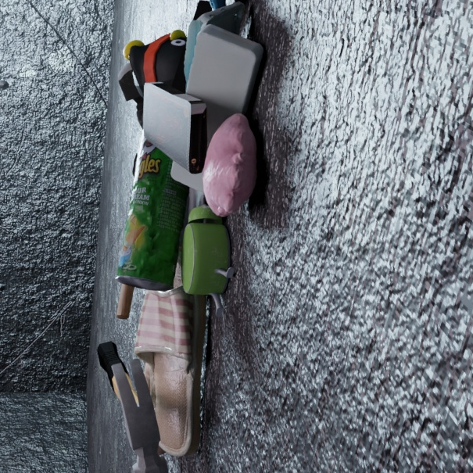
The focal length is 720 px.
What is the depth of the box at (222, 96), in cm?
77.7
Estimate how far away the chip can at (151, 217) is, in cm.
86.9
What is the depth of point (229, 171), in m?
0.663
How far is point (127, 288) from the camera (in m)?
1.190
